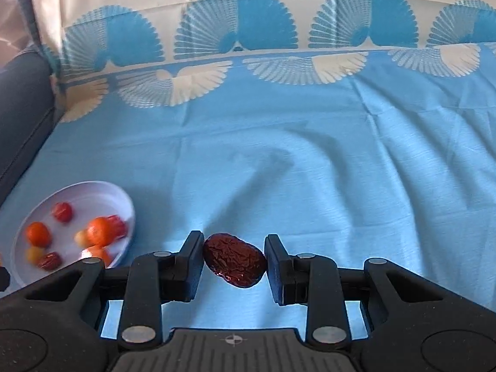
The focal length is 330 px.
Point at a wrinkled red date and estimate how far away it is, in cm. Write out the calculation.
Pixel: (232, 258)
Edge pixels: (204, 242), (261, 276)
Span in pixels = sqrt((261 - 204)^2 + (276 - 242)^2) = 66 px
Physical span ≈ 2.7 cm
Depth = focal length * physical span / span in pixels = 330 * 2.7 / 66 = 13.5 cm
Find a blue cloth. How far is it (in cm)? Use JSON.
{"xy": [457, 180], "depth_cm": 35.3}
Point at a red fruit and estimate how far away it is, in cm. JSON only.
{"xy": [63, 213], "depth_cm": 41.3}
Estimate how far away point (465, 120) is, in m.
0.431
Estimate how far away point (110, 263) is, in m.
0.344
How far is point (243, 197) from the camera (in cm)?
40.9
